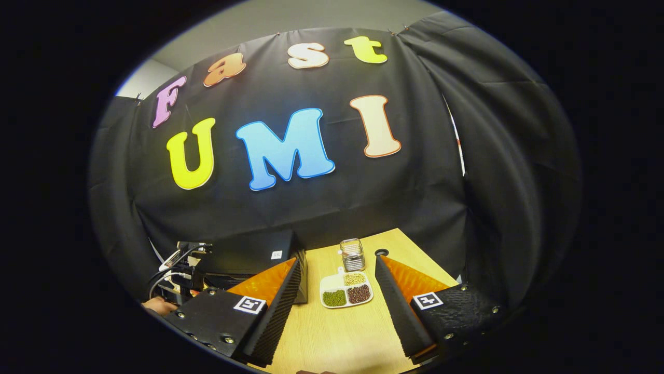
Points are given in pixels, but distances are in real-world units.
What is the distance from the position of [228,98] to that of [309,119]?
388 millimetres

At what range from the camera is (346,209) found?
0.684 metres

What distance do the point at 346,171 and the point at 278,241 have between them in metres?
0.384

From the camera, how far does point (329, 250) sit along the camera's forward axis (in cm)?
68.7

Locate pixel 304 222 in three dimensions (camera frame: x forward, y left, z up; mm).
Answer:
(667, 117, -148)

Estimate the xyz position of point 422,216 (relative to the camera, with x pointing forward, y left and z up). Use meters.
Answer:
(0.736, -0.440, -0.146)

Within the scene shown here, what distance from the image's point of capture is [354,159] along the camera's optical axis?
64.3 centimetres

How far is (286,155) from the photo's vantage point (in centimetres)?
59.4

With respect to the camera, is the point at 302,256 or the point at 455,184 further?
the point at 455,184

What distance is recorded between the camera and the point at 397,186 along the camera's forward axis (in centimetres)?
69.4

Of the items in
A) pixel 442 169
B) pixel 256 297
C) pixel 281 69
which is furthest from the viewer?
pixel 442 169

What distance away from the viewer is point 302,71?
0.534m

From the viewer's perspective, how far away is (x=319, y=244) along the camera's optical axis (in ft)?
2.307

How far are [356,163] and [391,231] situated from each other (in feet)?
1.309

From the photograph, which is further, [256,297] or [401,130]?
[401,130]

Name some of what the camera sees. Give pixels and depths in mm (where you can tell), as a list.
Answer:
- glass jar [353, 254]
- dish [347, 291]: 426 mm

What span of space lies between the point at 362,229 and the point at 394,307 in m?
0.662

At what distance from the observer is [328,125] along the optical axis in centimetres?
59.9
